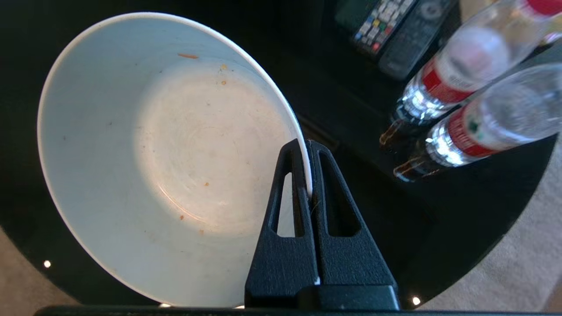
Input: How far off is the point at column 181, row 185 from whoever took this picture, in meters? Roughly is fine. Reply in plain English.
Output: The camera sees the point at column 181, row 185 at a depth of 0.27 m.
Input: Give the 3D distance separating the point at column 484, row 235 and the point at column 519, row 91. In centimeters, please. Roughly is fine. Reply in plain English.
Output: The distance from the point at column 484, row 235 to the point at column 519, row 91 is 21 cm.
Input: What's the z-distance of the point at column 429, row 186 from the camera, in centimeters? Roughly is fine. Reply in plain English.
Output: In this image, the depth of the point at column 429, row 186 is roughly 40 cm.
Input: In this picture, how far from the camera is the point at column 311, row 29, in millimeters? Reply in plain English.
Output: The range from the camera to the point at column 311, row 29 is 468 mm.
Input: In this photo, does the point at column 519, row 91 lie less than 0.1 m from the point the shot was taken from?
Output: No.
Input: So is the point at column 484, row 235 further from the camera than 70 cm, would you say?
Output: No.
